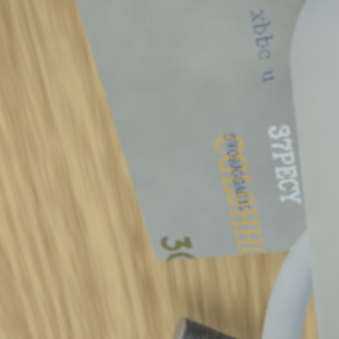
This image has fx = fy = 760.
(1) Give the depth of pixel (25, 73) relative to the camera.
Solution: 0.222 m
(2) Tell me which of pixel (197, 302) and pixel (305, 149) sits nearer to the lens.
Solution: pixel (305, 149)
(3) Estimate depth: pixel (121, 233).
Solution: 0.261 m
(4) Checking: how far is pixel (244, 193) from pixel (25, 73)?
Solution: 0.078 m
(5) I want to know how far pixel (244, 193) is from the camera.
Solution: 0.243 m
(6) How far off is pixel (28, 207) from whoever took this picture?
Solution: 0.257 m
